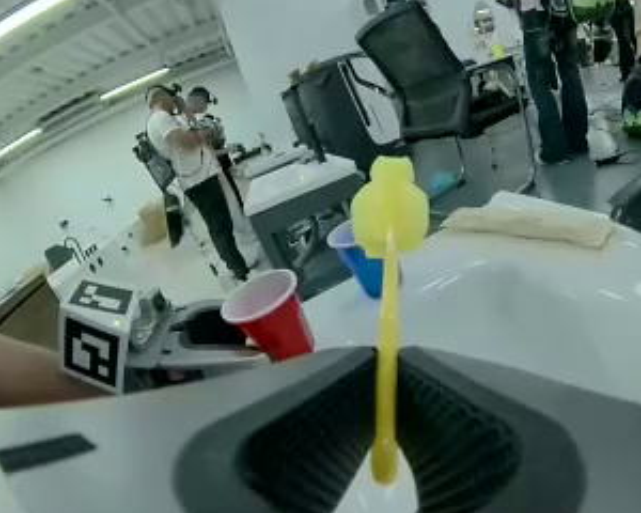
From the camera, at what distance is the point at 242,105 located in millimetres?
3964

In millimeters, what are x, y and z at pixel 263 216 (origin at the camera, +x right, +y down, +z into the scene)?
(-194, -131, 1103)

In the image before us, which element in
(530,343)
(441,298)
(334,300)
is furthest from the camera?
(334,300)

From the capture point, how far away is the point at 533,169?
54.51 inches

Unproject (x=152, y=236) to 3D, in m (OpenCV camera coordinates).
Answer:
(-2.550, -0.238, 4.819)

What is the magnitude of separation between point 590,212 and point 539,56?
1.570 m

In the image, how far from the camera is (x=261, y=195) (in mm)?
1215

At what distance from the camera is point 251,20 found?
255.6cm

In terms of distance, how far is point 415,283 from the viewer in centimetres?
36.6

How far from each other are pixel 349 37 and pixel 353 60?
870 mm

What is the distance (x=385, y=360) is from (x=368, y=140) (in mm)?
2614

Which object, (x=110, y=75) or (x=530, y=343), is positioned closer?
(x=530, y=343)

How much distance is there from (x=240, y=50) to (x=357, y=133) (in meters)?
1.403

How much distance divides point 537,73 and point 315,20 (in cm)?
239.6

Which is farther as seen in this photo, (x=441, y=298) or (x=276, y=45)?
(x=276, y=45)

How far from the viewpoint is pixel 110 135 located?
176.52 inches

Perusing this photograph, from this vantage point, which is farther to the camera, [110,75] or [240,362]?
[110,75]

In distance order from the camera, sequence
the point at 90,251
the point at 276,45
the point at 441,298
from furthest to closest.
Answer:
the point at 90,251 → the point at 276,45 → the point at 441,298

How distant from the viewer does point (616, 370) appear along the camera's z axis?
170 millimetres

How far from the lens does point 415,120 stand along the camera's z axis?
4.624 ft

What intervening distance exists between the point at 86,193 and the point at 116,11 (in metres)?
3.079

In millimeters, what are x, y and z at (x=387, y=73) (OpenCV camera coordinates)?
(303, -878, 1365)

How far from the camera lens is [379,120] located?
8.204ft
